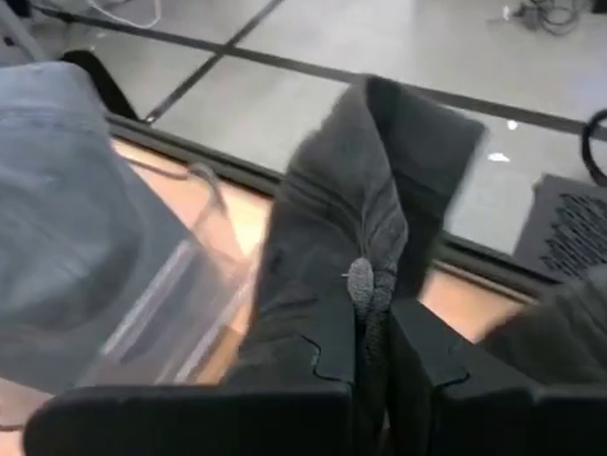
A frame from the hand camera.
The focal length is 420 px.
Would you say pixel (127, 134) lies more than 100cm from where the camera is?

No

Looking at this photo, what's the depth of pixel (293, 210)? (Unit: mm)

The camera is 134mm from pixel (293, 210).

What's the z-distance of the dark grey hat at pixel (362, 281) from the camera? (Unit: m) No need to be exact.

The dark grey hat at pixel (362, 281) sits about 0.10m away.

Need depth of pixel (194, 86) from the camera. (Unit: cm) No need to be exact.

207cm from the camera.

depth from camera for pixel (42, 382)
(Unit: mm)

Somewhere near 236mm.

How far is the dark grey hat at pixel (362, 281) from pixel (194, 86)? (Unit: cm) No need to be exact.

roughly 217cm

